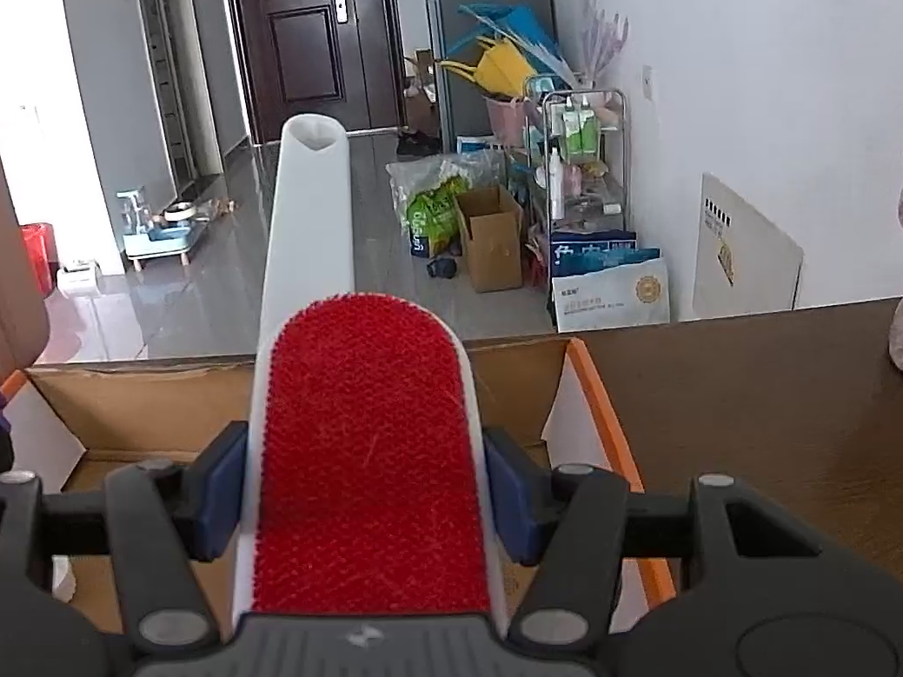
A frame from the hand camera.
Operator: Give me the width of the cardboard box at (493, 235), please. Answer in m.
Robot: Roughly 0.201 m.
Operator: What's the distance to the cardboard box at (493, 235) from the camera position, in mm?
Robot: Looks like 2098 mm.
